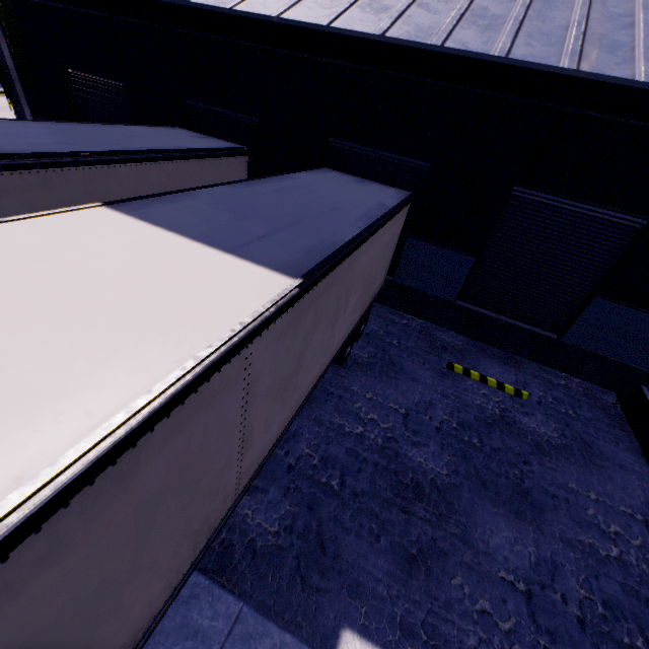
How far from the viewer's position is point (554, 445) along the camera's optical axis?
7695 mm

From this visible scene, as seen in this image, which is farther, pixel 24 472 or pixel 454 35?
pixel 454 35

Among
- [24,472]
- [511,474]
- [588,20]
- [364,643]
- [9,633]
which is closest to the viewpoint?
[24,472]

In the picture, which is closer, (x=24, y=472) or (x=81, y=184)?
(x=24, y=472)

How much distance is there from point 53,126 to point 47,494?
8687mm

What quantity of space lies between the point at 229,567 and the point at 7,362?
4.38 m

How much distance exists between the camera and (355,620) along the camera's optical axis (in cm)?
445

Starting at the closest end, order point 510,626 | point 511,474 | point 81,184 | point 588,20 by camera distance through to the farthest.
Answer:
point 588,20, point 510,626, point 81,184, point 511,474

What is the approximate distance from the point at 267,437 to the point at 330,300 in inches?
79.8

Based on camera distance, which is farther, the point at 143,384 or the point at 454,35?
the point at 454,35

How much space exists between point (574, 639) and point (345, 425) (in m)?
4.62

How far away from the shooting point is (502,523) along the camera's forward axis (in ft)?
19.4

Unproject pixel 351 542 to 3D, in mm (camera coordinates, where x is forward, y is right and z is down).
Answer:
(5219, 432, 3498)

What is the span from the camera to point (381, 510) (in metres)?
5.71

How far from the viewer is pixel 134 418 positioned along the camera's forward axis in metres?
1.74

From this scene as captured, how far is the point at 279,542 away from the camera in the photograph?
5.03 meters

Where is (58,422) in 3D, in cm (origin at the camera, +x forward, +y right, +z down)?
(155, -128, 47)

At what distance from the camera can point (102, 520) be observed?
5.80 feet

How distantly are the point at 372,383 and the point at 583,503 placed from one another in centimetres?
485

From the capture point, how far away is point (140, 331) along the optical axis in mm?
2189

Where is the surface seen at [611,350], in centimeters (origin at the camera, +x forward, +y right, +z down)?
(877, 777, 70)

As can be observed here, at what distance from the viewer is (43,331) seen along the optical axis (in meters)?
2.02

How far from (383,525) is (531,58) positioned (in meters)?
6.24
